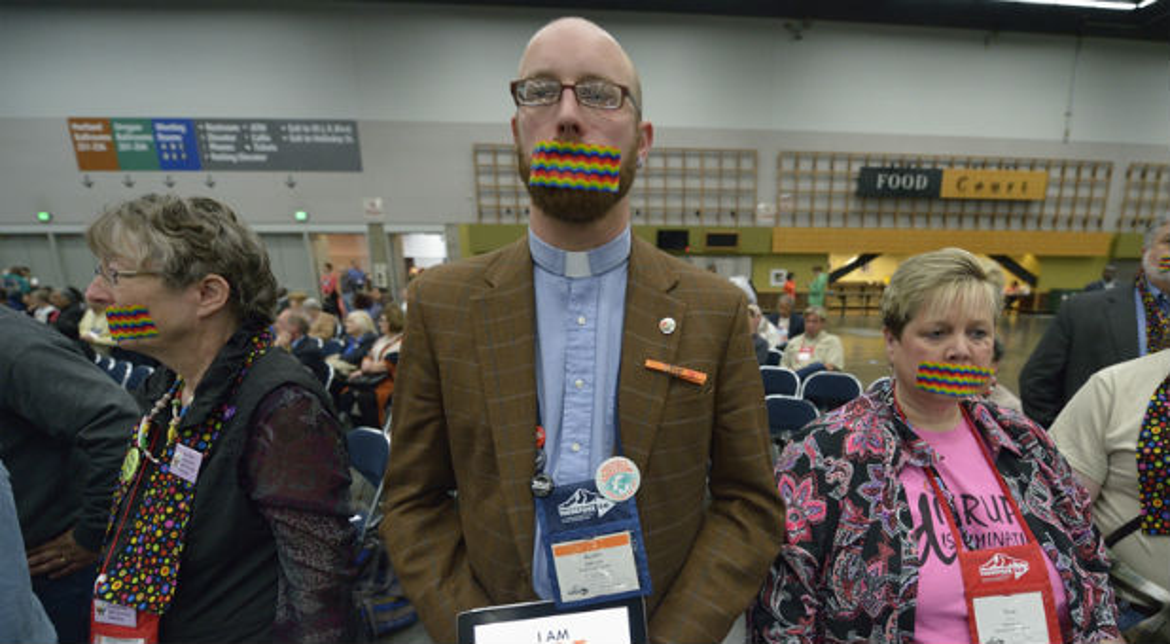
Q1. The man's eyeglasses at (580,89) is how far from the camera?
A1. It's 21.3in away.

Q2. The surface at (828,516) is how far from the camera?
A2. It's 28.9in away.

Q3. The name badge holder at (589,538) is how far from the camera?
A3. It's 22.7in away.

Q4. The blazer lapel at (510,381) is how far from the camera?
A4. It's 22.8in away.

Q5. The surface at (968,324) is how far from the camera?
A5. It's 28.8in away.

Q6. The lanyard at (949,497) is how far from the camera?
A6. It's 29.4in away.

